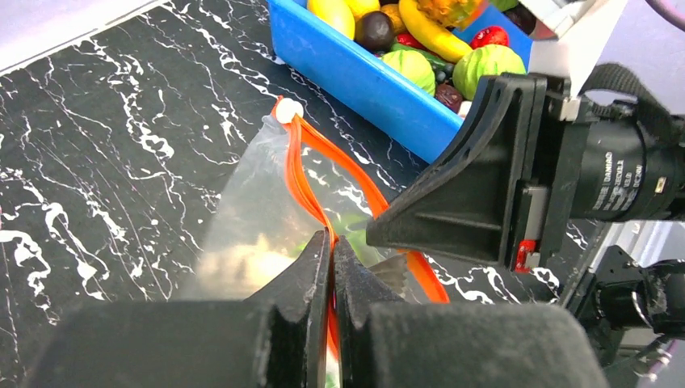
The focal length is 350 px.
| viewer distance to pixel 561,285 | 50.1 centimeters. |
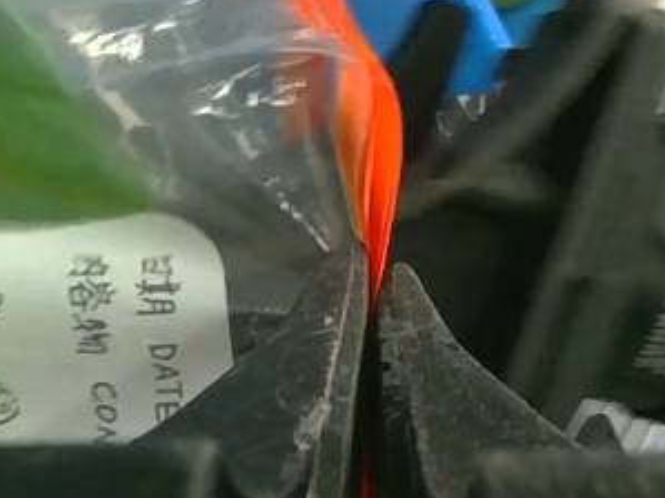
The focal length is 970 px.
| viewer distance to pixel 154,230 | 16.5 centimeters. |
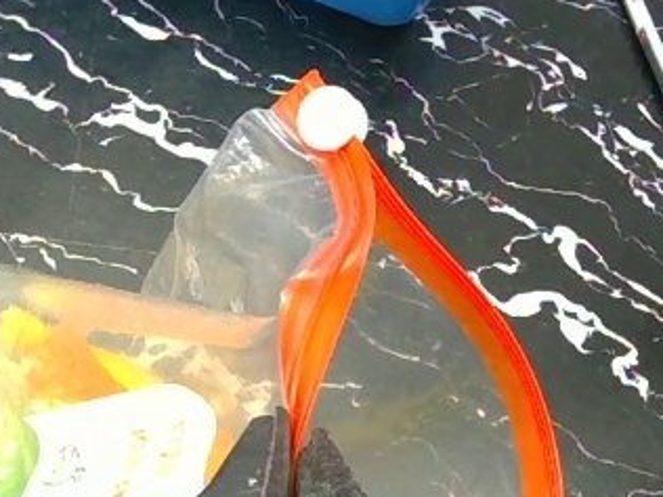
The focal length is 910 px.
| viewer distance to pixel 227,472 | 11.8 centimeters. |
